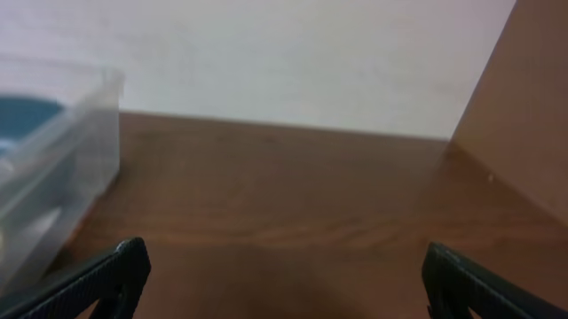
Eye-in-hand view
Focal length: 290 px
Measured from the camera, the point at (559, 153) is 47.1 centimetres away.
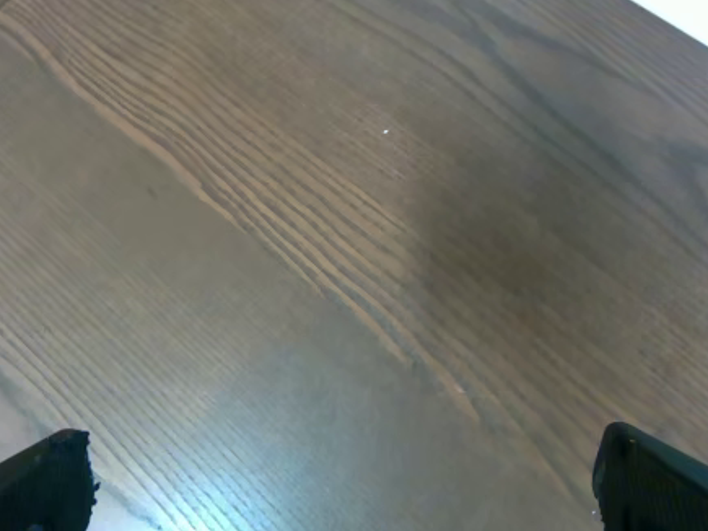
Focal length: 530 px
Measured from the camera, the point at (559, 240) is 39.3 centimetres away.
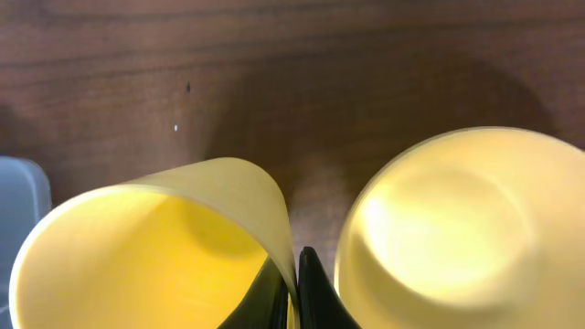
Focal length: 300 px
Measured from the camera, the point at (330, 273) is 16.6 centimetres away.
